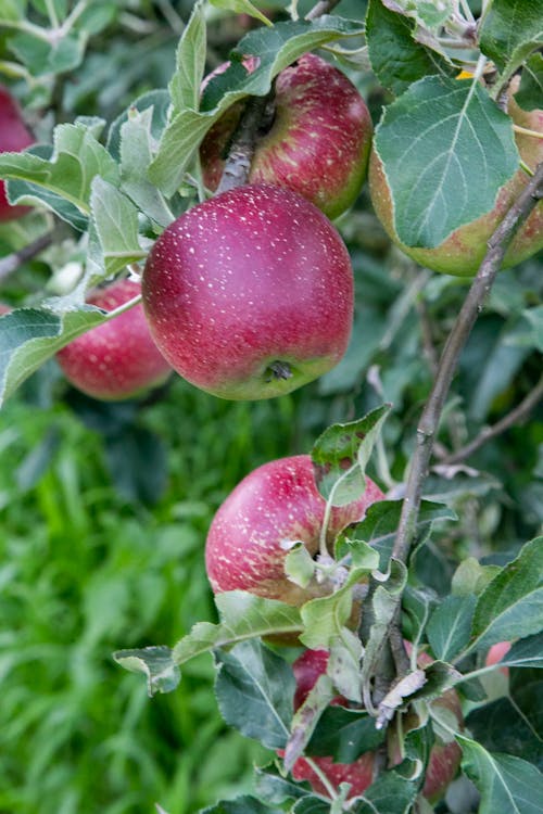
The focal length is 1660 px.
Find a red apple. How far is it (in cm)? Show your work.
Location: (251, 293)
Edges: (212, 393), (290, 191)
Size in the image = √((290 − 212)² + (393 − 191)²) = 217 px
True size ≈ 7.5 cm
Depth = focal length × true size ÷ size in the image = 1660 × 7.5 ÷ 217 = 57.4 cm
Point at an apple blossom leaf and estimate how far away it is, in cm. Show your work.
Location: (240, 87)
Edges: (149, 169), (329, 15)
Size in the image = √((329 − 149)² + (169 − 15)²) = 237 px
True size ≈ 8.2 cm
Depth = focal length × true size ÷ size in the image = 1660 × 8.2 ÷ 237 = 57.4 cm
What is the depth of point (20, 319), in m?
0.582
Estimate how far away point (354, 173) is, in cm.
62.6
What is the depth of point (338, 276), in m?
0.585
